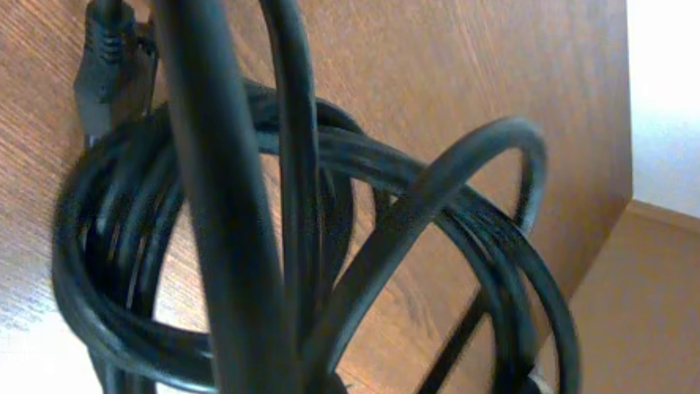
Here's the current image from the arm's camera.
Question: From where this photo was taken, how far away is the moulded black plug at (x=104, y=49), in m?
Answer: 0.196

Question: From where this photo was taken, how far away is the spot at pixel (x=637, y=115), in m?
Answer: 0.732

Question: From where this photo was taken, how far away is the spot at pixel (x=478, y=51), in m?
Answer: 0.412

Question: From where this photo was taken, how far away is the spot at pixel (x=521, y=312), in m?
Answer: 0.136

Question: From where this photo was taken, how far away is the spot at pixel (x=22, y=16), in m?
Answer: 0.184

